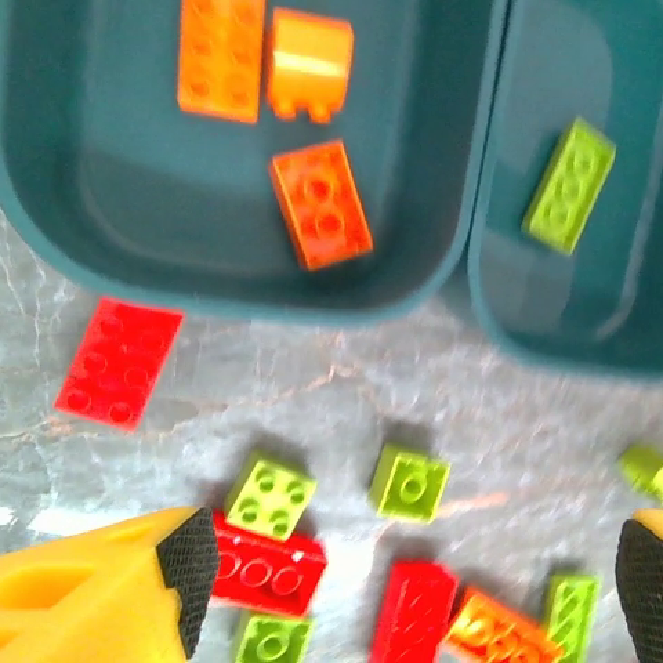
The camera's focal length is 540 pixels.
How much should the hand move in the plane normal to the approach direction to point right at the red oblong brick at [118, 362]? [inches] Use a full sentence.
The sideways and vertical offset from the gripper's axis to the red oblong brick at [118, 362] is 4.8 inches to the left and 1.4 inches down.

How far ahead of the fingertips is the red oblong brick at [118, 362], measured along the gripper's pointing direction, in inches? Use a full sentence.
The approach-axis offset between the TCP and the red oblong brick at [118, 362] is 4.8 inches.

